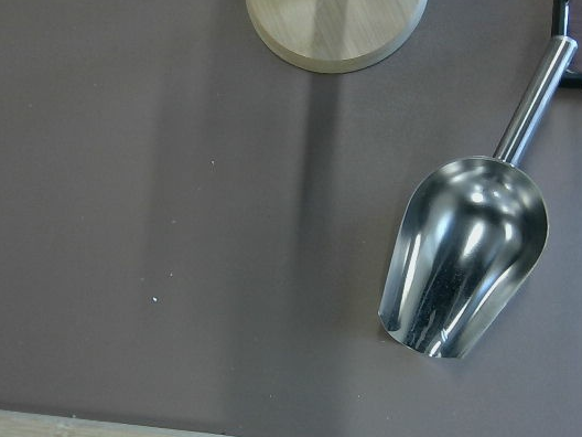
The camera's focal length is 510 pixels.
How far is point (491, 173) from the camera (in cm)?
35.7
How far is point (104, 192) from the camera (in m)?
0.421
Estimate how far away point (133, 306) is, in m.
0.408
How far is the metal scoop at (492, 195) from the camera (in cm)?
35.0
